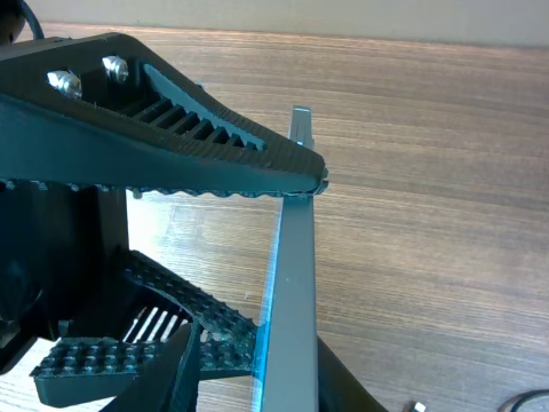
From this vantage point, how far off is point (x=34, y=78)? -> 0.077 m
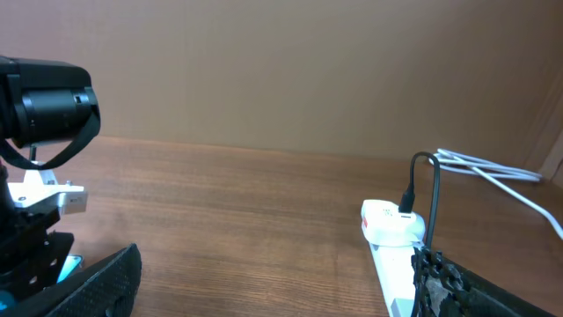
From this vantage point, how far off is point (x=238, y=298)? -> 0.296 m
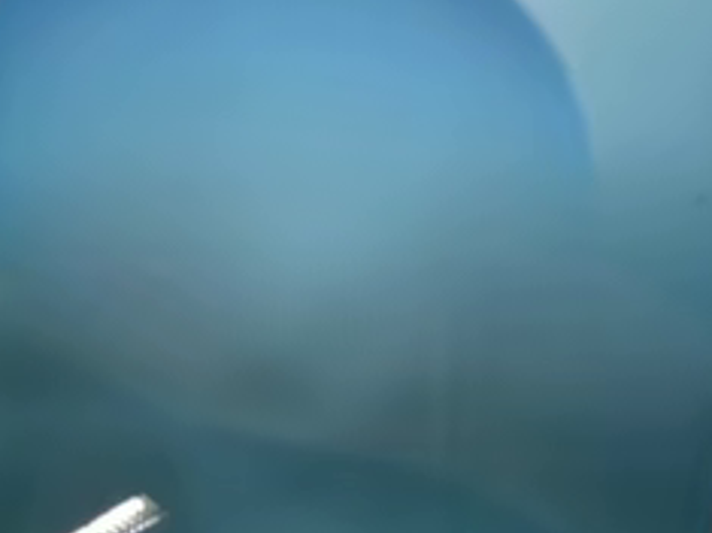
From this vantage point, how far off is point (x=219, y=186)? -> 0.066 m
